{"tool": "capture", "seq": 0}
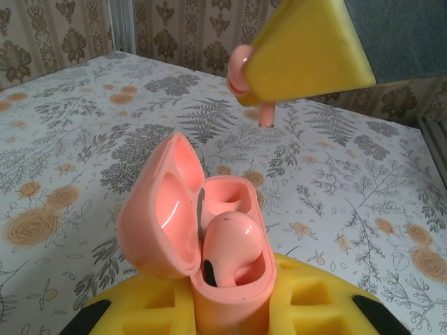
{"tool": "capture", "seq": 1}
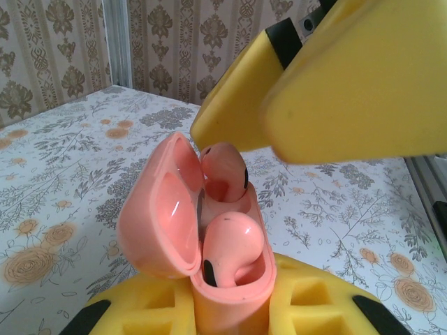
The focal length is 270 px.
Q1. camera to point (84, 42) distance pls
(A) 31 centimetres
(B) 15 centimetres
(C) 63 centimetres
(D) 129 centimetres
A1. (C) 63 centimetres

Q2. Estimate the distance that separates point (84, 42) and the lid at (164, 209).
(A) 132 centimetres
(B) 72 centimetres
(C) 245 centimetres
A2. (B) 72 centimetres

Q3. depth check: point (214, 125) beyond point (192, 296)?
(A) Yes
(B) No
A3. (A) Yes

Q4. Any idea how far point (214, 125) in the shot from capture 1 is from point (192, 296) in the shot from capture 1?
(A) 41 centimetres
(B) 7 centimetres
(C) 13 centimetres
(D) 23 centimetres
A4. (B) 7 centimetres

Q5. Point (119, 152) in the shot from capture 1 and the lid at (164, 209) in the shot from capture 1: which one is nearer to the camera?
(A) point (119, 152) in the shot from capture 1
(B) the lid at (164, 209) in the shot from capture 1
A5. (B) the lid at (164, 209) in the shot from capture 1

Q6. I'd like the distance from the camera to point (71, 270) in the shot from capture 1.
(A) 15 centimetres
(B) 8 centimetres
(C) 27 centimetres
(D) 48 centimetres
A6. (C) 27 centimetres

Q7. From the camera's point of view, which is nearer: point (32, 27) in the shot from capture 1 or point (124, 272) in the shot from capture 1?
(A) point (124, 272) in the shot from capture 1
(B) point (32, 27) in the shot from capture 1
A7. (A) point (124, 272) in the shot from capture 1

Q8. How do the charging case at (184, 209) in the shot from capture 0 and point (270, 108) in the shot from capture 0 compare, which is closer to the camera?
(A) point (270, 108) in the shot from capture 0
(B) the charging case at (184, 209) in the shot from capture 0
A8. (B) the charging case at (184, 209) in the shot from capture 0

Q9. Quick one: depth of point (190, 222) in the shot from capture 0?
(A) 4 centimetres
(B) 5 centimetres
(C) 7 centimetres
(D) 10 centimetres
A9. (C) 7 centimetres

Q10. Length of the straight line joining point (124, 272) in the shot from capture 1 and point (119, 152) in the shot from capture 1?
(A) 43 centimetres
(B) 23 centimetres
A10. (B) 23 centimetres

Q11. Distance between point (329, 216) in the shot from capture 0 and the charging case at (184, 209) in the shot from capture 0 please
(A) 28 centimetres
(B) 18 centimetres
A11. (A) 28 centimetres

